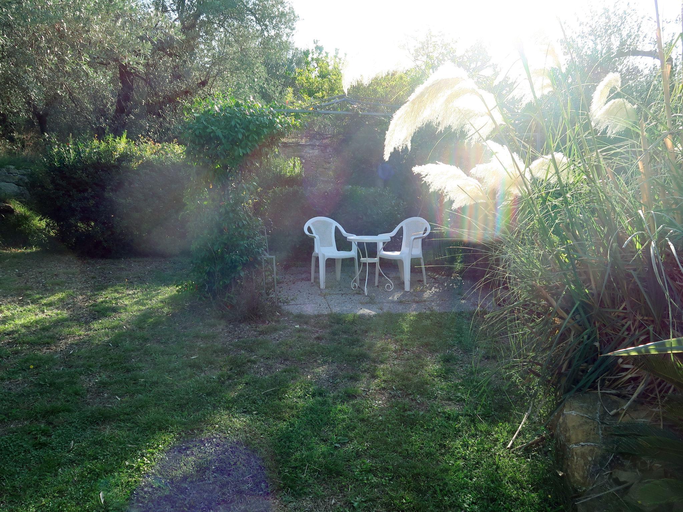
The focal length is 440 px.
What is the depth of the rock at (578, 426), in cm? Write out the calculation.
Opposite edges: (555, 430), (600, 430)
True span: about 18.6 cm
Span in pixels = 600 - 555 = 45 px
Depth = focal length * true span / span in pixels = 440 * 18.6 / 45 = 181.9 cm
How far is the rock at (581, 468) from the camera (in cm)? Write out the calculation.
Opposite edges: (582, 442), (582, 488)
True span: about 19.0 cm
Span in pixels = 488 - 442 = 46 px
Depth = focal length * true span / span in pixels = 440 * 19.0 / 46 = 181.7 cm
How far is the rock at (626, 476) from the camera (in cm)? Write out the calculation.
Opposite edges: (611, 474), (640, 478)
True span: about 10.8 cm
Span in pixels = sqrt((640 - 611)^2 + (478 - 474)^2) = 29 px
Depth = focal length * true span / span in pixels = 440 * 10.8 / 29 = 163.9 cm
